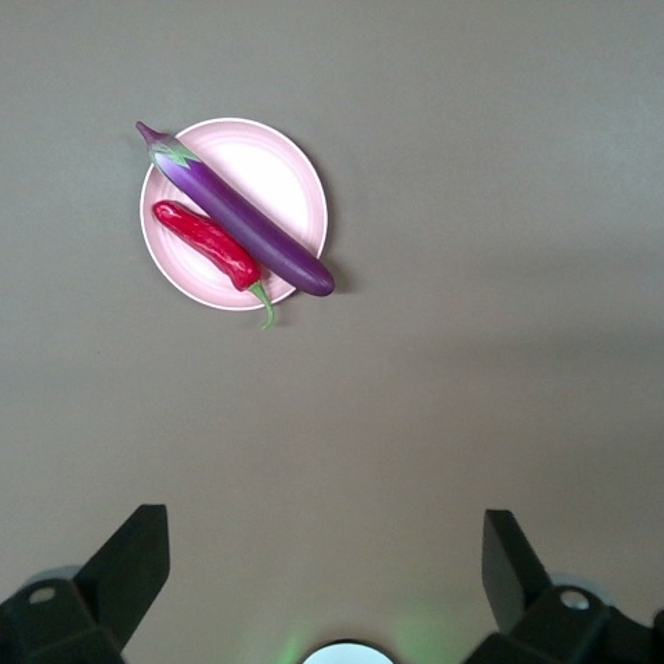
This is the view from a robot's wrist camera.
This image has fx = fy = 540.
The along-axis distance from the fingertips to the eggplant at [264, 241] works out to 38 cm.
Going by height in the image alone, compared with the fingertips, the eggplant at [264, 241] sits higher.
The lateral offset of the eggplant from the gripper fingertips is 9 cm left.
